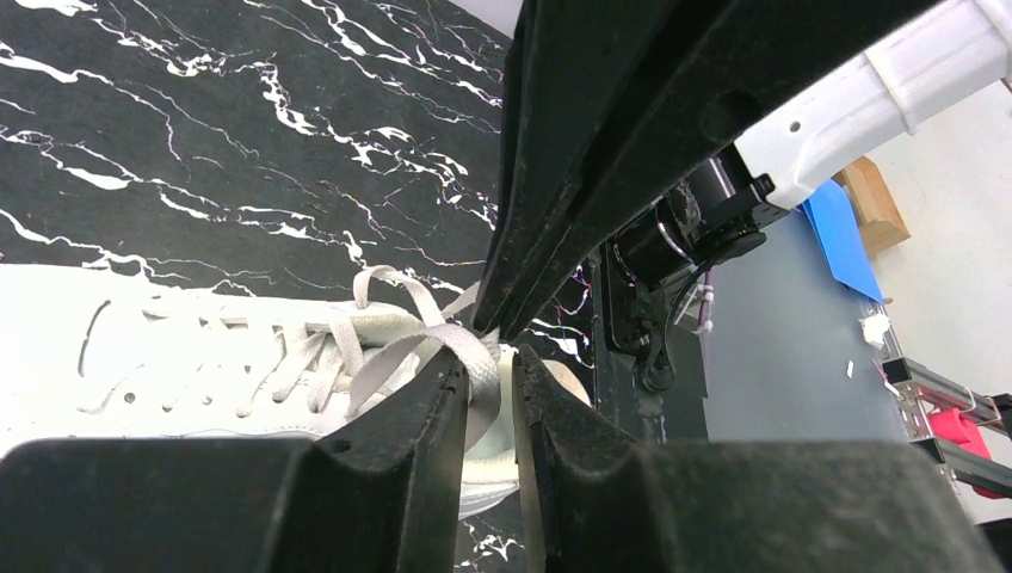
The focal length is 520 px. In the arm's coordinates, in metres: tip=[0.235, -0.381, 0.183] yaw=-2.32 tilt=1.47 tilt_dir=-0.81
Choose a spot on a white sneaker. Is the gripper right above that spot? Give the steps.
White sneaker: at (139, 358)
Going straight down, the gripper lands at: (328, 473)
Gap right in the image ≈ -0.092 m
Gap up in the image ≈ 0.013 m
Image right, in the arm's axes = (cos(yaw), sin(yaw)) = (cos(-2.32), sin(-2.32)) = (-0.681, -0.732)
Image up, in the arm's axes = (-sin(yaw), cos(yaw)) = (0.732, -0.681)
Move = gap right × image right + gap up × image up = -0.092 × (-0.681, -0.732) + 0.013 × (0.732, -0.681) = (0.072, 0.058) m
Target = tip + move = (0.235, -0.381) + (0.072, 0.058) = (0.307, -0.323) m
Length of the move = √(0.072² + 0.058²) = 0.092 m
Lined up (within 0.02 m)? 0.092 ≥ 0.02, so no
